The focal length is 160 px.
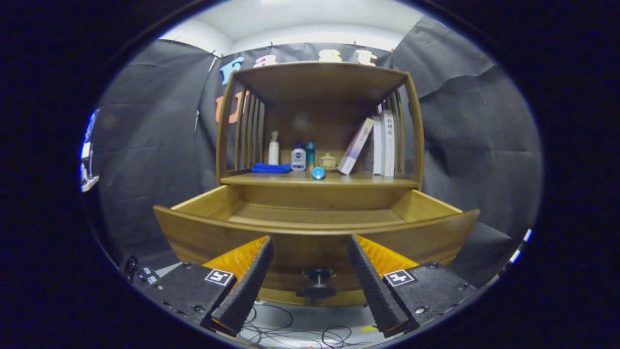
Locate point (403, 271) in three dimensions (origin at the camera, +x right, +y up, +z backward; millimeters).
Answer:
(55, -66, -65)

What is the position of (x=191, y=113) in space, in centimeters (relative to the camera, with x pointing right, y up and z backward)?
(-101.5, 60.3, -86.2)

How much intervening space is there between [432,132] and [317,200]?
0.883m

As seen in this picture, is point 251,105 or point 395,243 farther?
point 251,105

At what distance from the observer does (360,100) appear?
1.942 feet

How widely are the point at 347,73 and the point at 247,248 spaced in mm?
554

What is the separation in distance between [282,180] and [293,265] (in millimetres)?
265

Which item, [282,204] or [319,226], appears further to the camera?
[282,204]

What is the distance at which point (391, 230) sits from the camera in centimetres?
14.8

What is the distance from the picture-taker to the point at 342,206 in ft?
1.554

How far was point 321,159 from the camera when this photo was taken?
24.55 inches

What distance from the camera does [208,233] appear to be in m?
0.150

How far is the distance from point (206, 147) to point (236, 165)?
2.806 feet

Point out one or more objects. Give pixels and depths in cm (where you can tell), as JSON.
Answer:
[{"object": "countertop", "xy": [382, 180]}, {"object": "white spray bottle", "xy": [274, 149], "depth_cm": 66.0}, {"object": "small pot", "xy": [328, 161], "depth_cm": 62.1}, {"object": "folded blue cloth", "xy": [270, 168], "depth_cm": 57.2}]

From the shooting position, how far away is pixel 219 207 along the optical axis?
1.092ft

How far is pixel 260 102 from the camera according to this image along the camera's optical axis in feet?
1.983

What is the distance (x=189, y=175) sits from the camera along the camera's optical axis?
37.15 inches

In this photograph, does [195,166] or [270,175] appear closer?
[270,175]
